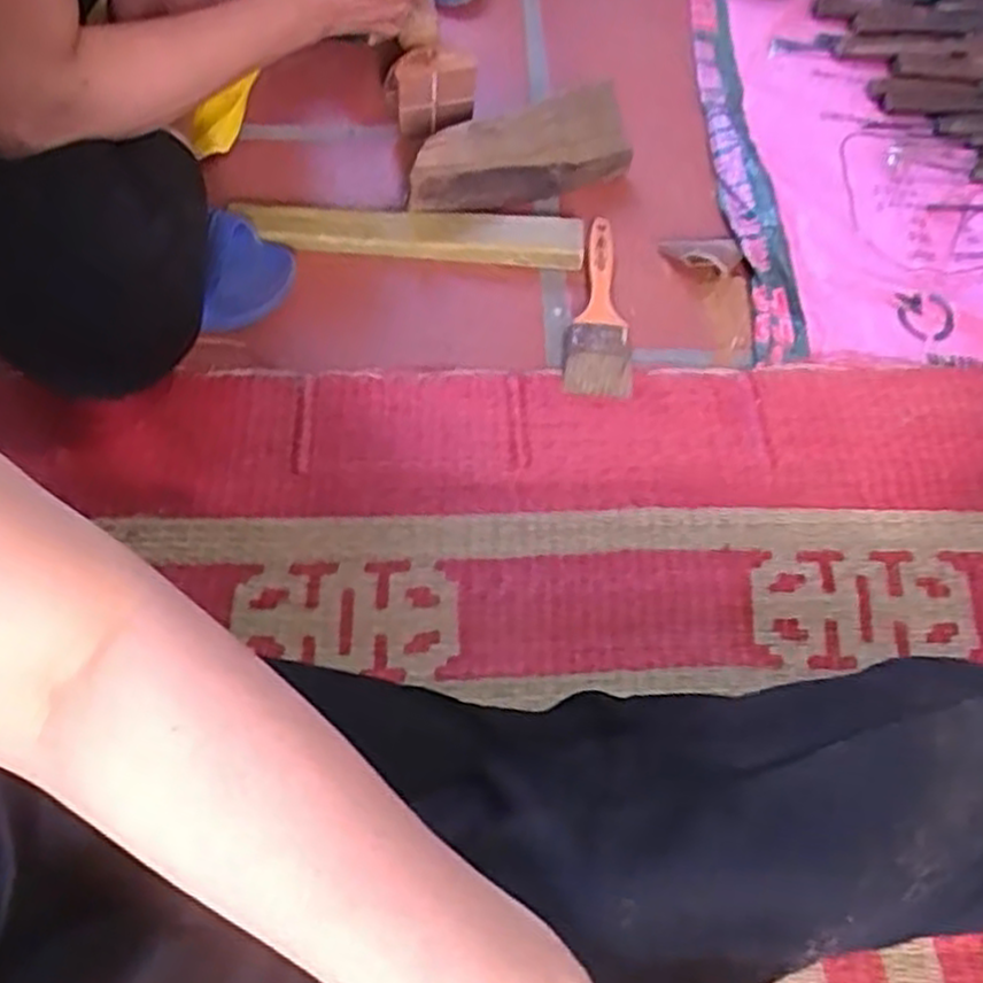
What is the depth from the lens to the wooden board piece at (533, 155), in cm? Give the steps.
Edges: (409, 189), (623, 124)
Physical span parallel to the image plane ~ 18.5 cm
Span in the image = sqrt((623 - 409)**2 + (189 - 124)**2) = 224 px
Focal length ~ 880 px
Depth = focal length * physical span / span in the image = 880 * 18.5 / 224 = 72.7 cm
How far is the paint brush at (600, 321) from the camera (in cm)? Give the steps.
Edges: (597, 217), (596, 396)
Physical span parallel to the image plane ~ 14.0 cm
Span in the image = sqrt((597 - 596)**2 + (396 - 217)**2) = 179 px
Depth = focal length * physical span / span in the image = 880 * 14.0 / 179 = 68.8 cm
